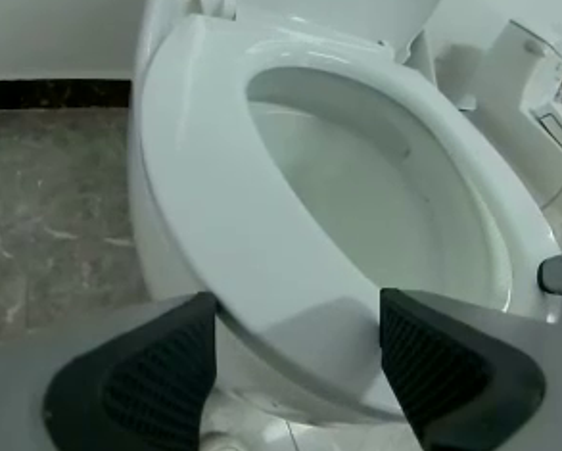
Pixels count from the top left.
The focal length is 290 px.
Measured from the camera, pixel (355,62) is 12.3 in away.
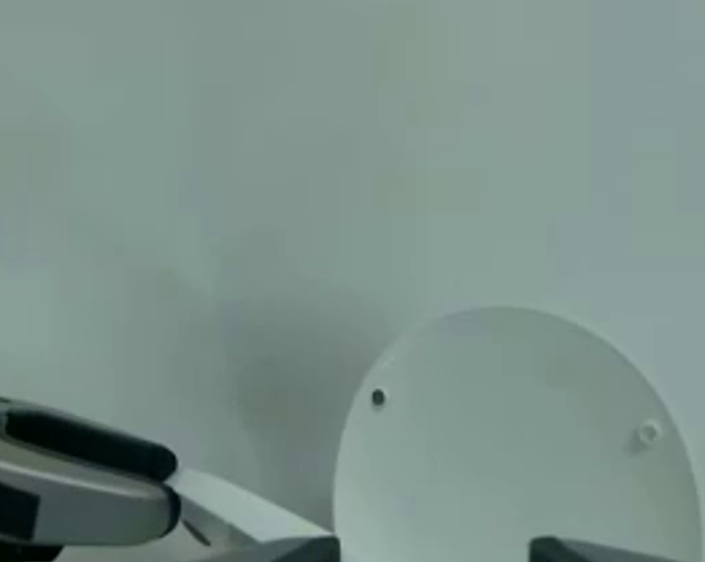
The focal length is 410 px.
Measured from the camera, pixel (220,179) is 33.8 in away.
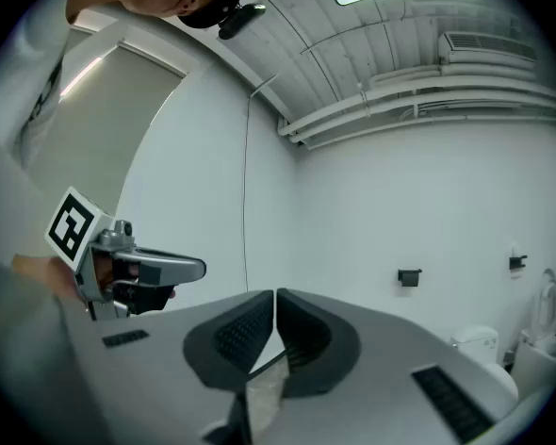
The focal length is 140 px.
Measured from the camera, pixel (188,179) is 28.3 in away.
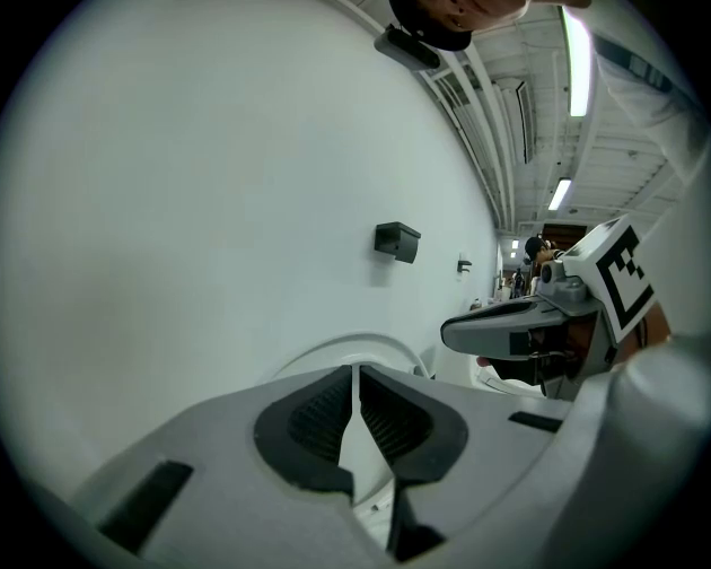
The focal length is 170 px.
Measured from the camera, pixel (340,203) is 20.0 in away.
